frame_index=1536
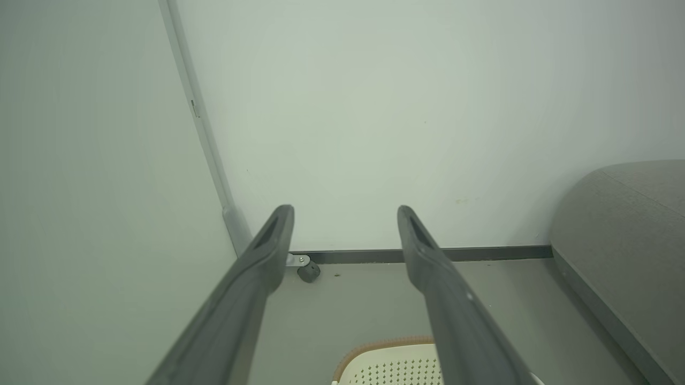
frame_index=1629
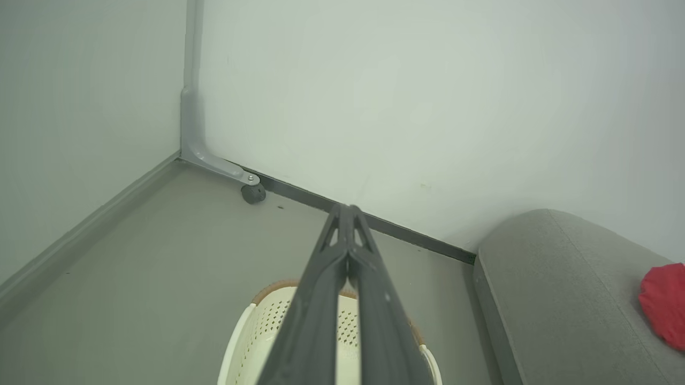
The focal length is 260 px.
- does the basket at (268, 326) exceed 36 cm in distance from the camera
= yes
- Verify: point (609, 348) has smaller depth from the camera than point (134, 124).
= yes
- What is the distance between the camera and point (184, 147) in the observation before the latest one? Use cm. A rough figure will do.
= 57
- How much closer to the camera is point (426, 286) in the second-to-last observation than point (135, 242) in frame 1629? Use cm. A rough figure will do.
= 44
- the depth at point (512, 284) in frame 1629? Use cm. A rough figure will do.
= 62
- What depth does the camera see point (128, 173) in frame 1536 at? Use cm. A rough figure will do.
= 43
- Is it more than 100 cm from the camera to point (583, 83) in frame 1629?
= no
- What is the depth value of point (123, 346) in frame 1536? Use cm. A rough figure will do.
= 41
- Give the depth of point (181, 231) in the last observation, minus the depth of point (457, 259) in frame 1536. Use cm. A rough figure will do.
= -21
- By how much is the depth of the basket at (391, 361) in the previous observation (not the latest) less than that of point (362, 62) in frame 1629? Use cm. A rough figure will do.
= 9
